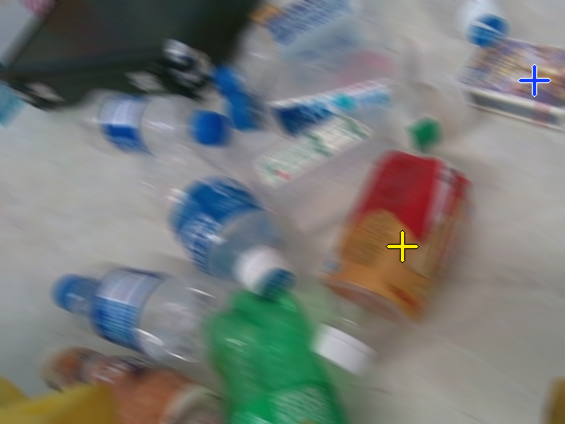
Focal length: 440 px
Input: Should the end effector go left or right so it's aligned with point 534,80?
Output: right
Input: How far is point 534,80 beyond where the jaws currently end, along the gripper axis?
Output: 26.1 centimeters
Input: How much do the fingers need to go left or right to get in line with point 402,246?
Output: right 4.0 centimeters
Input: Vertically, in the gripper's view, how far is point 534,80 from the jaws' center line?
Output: up 4.0 centimeters
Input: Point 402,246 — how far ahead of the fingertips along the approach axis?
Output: 14.3 centimeters
